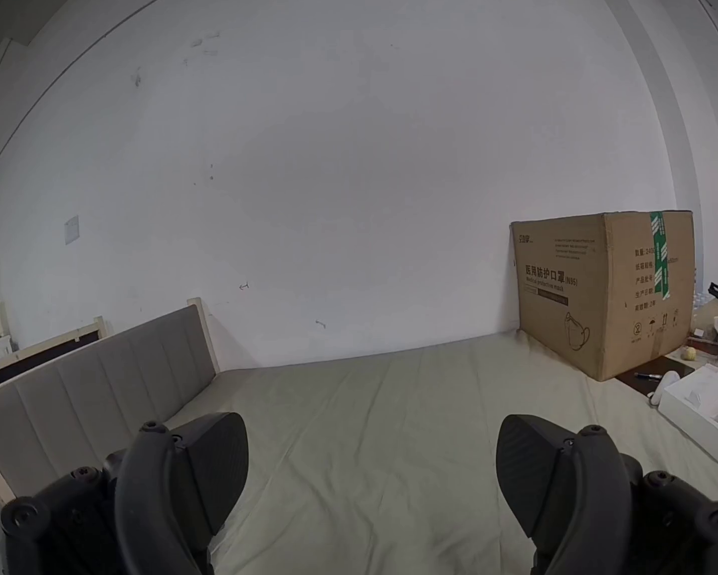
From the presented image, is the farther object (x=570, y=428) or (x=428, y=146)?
(x=428, y=146)

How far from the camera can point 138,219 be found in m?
1.256

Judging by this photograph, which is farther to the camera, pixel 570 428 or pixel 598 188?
pixel 598 188

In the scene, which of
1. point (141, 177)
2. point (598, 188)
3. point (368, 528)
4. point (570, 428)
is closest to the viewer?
point (368, 528)

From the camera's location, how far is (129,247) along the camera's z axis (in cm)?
128.2

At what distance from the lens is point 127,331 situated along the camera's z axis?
2.608 ft

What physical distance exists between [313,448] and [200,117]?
1.553 m

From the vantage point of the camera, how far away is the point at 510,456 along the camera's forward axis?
0.272 ft

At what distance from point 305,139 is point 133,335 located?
106.2cm

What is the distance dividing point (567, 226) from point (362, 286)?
84.5 cm

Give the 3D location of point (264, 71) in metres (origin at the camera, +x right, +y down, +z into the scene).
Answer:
(-0.487, -1.075, 1.112)

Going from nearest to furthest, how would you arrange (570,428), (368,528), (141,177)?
1. (368,528)
2. (570,428)
3. (141,177)

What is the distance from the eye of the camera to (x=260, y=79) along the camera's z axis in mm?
1119

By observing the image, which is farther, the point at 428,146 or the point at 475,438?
the point at 428,146

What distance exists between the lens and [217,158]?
3.914 ft

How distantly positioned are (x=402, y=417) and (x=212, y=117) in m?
1.555

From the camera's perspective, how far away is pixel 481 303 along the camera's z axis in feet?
4.006

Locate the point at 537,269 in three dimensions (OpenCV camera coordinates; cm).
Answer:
(70.5, -7.1, 98.2)

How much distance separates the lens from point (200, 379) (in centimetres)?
113.1

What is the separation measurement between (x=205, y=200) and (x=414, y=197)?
0.987 metres

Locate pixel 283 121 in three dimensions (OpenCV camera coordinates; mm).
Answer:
(-360, -768, 1151)

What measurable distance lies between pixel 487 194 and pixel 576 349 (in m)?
0.754

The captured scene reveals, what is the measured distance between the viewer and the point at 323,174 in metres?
1.181
